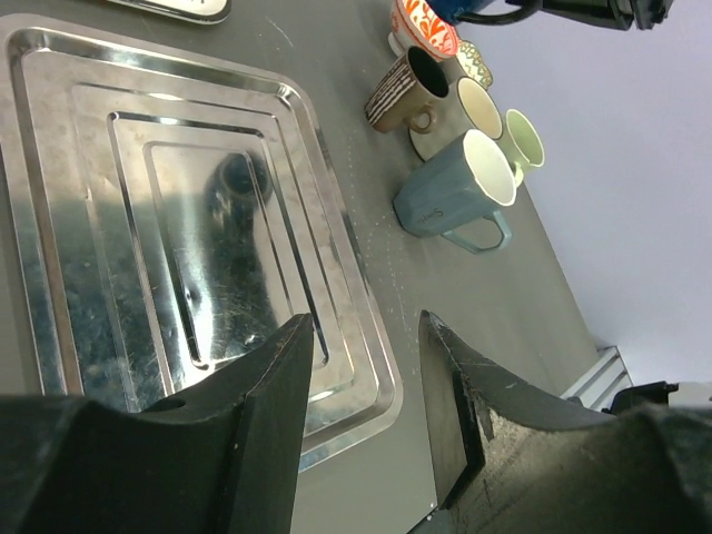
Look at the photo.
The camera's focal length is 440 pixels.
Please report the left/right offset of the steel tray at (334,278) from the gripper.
Left by 0.028 m.
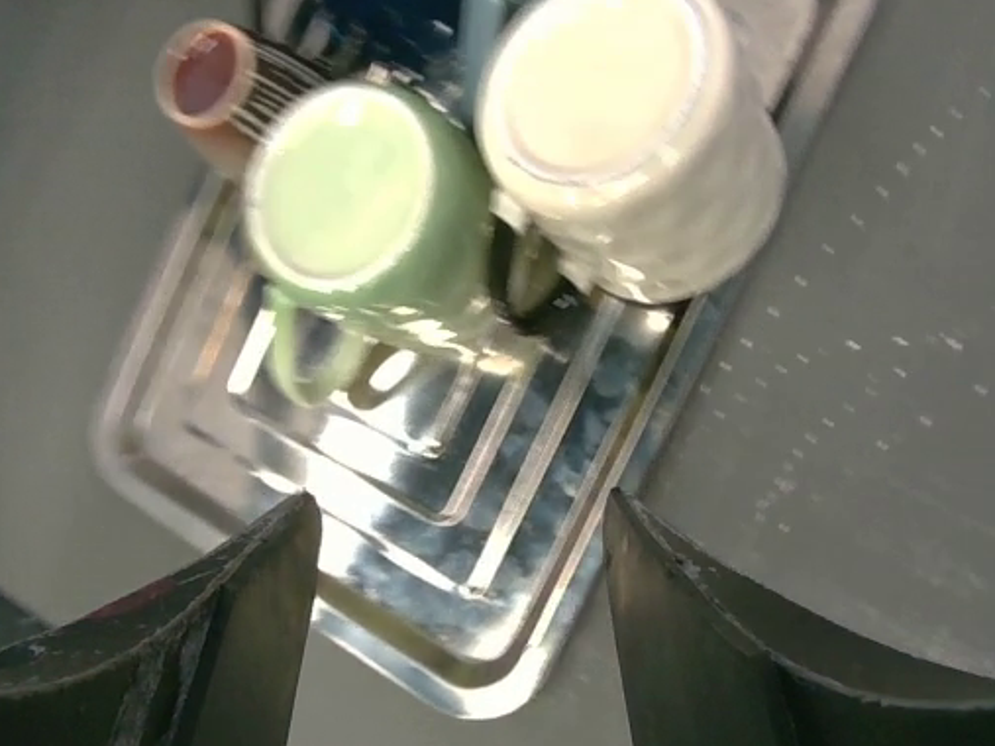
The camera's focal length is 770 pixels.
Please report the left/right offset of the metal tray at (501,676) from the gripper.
Right by 0.012 m.
